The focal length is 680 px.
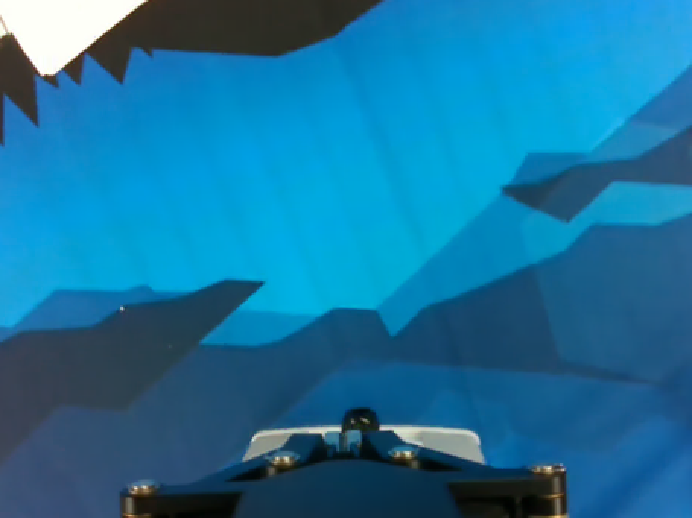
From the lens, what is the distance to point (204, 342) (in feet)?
1.701

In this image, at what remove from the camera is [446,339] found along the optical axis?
507 mm

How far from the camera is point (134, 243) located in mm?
510

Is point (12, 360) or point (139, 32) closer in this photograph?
point (139, 32)

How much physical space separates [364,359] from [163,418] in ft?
0.533

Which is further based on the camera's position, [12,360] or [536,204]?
[12,360]

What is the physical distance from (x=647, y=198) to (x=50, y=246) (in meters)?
0.433

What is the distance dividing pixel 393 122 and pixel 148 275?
0.698ft

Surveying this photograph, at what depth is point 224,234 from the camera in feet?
1.657

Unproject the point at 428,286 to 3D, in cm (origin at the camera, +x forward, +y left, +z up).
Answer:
(50.1, -6.0, -2.0)

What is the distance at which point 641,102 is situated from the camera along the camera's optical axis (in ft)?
1.549

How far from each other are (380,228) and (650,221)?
18.9 cm

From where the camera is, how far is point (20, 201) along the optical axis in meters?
0.511

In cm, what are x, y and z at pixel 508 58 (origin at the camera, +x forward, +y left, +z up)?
(47.3, -11.2, 13.8)

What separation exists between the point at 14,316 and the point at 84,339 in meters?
0.056

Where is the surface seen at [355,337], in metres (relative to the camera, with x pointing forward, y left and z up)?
(0.511, -0.007, -0.059)

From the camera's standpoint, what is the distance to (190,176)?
50.0cm

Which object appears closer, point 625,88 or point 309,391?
point 625,88

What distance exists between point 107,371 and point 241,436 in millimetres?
114

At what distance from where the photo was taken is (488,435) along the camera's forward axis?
1.694 feet

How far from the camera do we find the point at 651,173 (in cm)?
47.9
